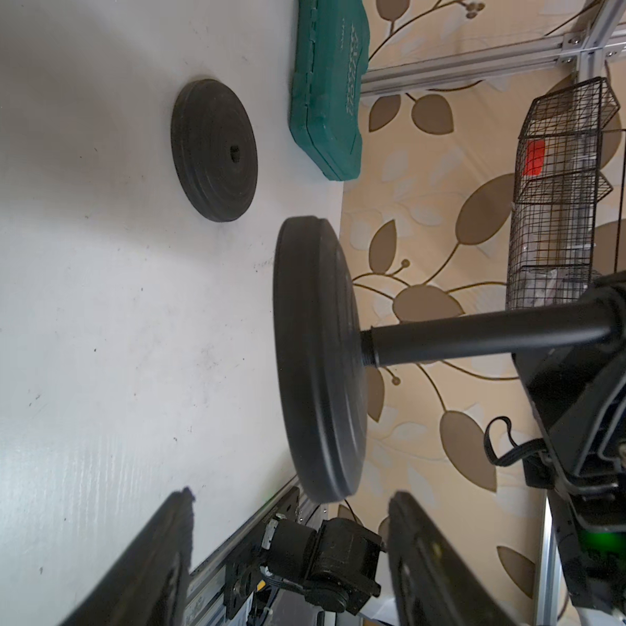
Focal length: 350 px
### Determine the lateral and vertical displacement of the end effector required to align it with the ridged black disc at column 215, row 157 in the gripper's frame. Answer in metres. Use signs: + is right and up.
(-0.065, 0.064)

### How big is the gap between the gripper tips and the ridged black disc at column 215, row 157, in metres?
0.273

